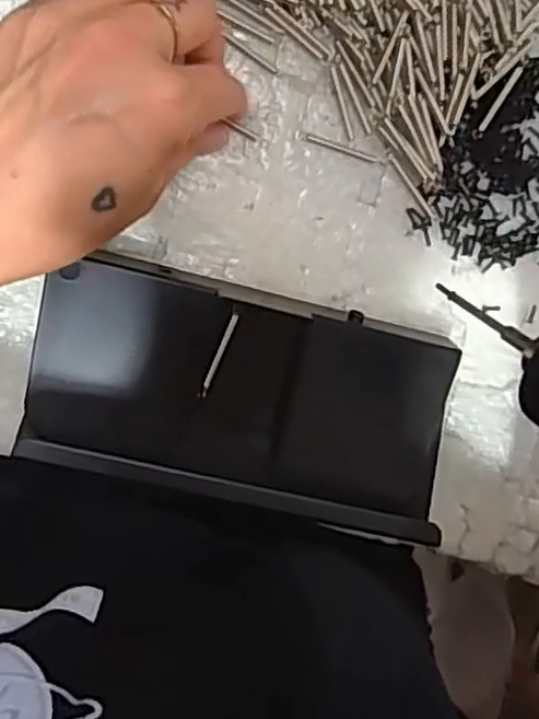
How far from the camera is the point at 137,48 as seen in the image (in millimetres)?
199

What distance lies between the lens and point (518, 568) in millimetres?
354

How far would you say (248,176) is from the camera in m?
0.291

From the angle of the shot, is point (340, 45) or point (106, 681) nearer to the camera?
point (106, 681)

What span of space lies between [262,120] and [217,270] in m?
0.065

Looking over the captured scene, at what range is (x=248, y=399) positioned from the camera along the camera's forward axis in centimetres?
28.9

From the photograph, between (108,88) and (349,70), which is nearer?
(108,88)

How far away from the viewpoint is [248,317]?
0.279 metres

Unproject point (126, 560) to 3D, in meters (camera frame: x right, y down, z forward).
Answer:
(-0.051, 0.070, 0.271)

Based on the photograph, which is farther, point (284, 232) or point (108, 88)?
point (284, 232)

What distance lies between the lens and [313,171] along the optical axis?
0.296 metres

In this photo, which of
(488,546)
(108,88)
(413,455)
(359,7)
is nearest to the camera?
(108,88)

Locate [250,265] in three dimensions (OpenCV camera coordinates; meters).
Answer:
(-0.008, -0.040, 0.300)

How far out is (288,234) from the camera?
0.300 metres

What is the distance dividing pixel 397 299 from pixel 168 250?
0.329ft

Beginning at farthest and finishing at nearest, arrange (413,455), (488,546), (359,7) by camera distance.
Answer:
(488,546) > (413,455) > (359,7)

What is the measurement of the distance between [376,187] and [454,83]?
0.053 metres

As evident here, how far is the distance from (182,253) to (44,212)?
0.306 feet

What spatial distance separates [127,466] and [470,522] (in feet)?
0.502

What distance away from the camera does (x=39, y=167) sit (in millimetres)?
200

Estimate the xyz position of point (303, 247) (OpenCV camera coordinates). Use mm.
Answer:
(14, -47, 303)

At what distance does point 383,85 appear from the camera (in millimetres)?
289

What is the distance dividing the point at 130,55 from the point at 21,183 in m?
0.049
